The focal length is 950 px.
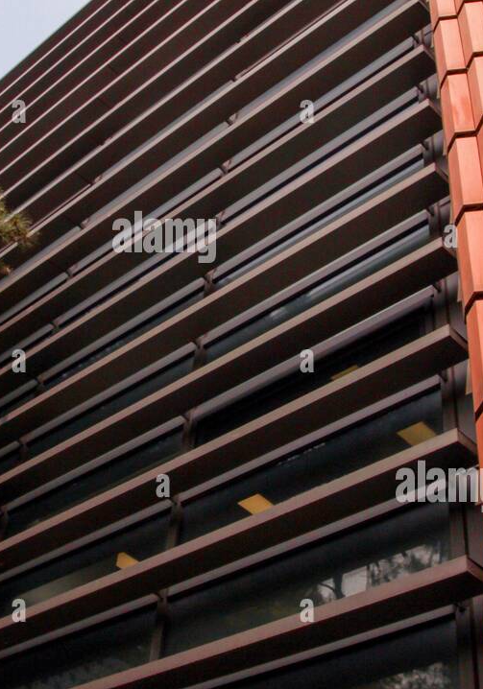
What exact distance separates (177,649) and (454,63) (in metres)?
5.08

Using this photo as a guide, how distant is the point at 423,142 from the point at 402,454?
337cm

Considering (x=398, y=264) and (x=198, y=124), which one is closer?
(x=398, y=264)

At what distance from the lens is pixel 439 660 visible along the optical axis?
5623 millimetres

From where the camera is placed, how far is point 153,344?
30.1ft

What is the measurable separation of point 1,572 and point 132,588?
2446 mm

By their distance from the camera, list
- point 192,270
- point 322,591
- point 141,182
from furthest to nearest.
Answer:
point 141,182
point 192,270
point 322,591

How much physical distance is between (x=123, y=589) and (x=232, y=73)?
277 inches

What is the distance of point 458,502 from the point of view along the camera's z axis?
5989 mm

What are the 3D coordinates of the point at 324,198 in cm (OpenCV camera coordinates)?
(78, -140, 901)

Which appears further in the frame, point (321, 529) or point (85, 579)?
point (85, 579)

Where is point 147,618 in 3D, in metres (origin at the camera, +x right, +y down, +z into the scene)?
(-0.76, 2.17, 7.63)

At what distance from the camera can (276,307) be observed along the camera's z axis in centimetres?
860

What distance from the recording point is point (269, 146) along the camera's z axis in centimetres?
1003

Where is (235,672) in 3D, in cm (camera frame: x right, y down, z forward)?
(-5, 220, 653)

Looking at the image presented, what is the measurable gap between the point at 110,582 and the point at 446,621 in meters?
2.86

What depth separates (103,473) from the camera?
9211mm

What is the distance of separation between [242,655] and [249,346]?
8.58ft

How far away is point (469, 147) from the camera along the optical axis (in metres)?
6.89

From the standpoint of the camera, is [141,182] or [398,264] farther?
[141,182]

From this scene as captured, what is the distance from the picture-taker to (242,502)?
7645 mm

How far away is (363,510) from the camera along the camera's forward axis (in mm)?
6495

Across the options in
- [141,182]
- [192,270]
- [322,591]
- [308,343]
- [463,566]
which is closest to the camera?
[463,566]
